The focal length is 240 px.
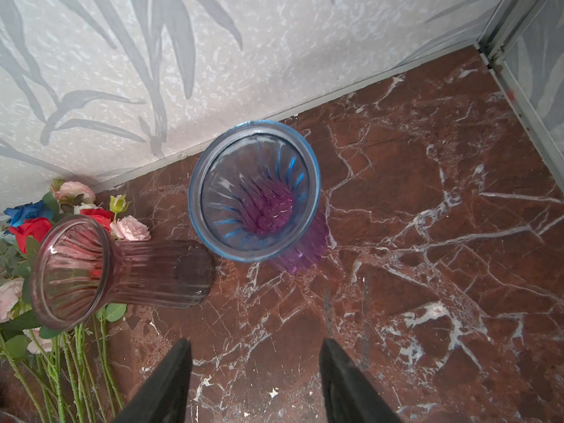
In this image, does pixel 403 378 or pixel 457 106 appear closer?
pixel 403 378

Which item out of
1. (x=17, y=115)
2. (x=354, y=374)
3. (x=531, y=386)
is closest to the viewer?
(x=354, y=374)

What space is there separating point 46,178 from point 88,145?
16.4 cm

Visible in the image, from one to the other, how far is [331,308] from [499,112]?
34.4 centimetres

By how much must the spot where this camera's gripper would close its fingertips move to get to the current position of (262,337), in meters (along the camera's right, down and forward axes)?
(-0.018, 0.126, 0.262)

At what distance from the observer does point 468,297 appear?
0.325 m

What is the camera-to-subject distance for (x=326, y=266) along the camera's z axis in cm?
36.3

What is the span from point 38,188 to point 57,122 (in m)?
0.243

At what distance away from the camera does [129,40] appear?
0.278 meters

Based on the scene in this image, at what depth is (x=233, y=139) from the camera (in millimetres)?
185

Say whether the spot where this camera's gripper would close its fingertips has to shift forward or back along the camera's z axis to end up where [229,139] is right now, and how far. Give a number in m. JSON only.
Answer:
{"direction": "forward", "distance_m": 0.092}

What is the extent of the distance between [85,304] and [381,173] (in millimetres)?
403

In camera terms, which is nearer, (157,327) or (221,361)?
(221,361)

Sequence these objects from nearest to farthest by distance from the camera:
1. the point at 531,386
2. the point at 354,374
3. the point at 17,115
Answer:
the point at 354,374, the point at 531,386, the point at 17,115

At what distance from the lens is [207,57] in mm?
327

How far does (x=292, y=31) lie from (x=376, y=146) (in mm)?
198

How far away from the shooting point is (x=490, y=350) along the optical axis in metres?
0.309

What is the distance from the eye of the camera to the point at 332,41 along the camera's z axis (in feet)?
1.178

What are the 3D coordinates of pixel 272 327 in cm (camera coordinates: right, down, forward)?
(-1.7, 16.3, 35.6)

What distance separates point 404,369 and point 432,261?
0.134m

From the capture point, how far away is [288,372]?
0.339 metres

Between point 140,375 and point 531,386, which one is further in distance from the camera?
point 140,375

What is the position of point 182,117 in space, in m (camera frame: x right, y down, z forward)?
(-0.180, -0.158, 0.410)

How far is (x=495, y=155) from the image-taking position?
0.357 metres

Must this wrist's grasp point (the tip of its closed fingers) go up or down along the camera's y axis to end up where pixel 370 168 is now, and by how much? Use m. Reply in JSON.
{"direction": "up", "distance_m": 0.112}

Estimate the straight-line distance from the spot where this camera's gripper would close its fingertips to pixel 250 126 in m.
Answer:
0.145

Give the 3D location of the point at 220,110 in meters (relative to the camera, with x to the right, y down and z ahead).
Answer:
(-0.113, -0.170, 0.419)
